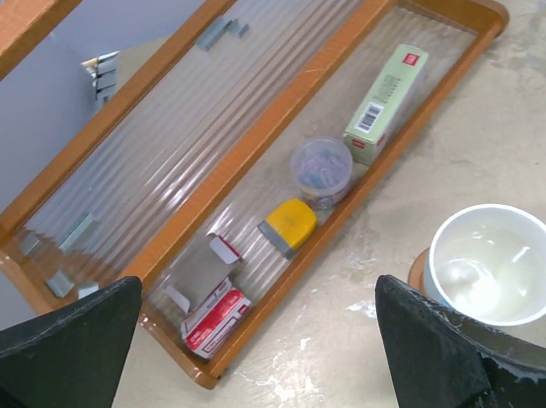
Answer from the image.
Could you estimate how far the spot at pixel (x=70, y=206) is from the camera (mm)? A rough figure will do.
299 mm
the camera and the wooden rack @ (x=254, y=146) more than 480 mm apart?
no
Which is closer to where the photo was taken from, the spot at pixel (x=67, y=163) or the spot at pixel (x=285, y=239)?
the spot at pixel (x=67, y=163)
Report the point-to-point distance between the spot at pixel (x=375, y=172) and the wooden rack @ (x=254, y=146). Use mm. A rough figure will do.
159 mm
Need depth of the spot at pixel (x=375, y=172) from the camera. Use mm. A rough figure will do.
380 mm
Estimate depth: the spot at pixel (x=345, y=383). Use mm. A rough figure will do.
340 mm
